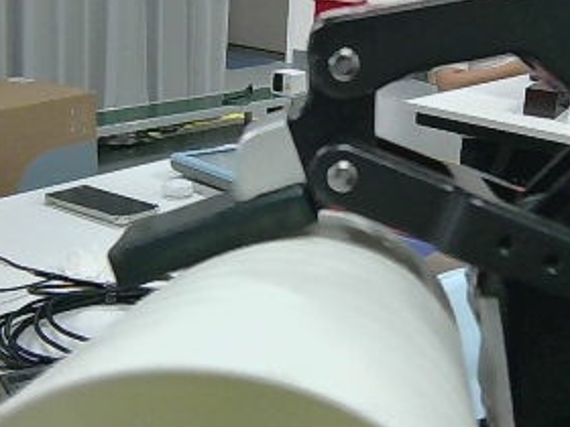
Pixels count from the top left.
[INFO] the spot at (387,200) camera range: 16.5 cm
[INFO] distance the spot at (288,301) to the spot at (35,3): 415.3 cm
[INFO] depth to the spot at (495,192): 18.4 cm
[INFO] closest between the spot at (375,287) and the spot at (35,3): the spot at (375,287)
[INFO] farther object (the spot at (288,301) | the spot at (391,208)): the spot at (391,208)
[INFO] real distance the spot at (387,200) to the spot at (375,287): 1.8 cm
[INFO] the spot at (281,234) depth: 17.2 cm
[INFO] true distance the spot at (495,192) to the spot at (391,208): 3.0 cm
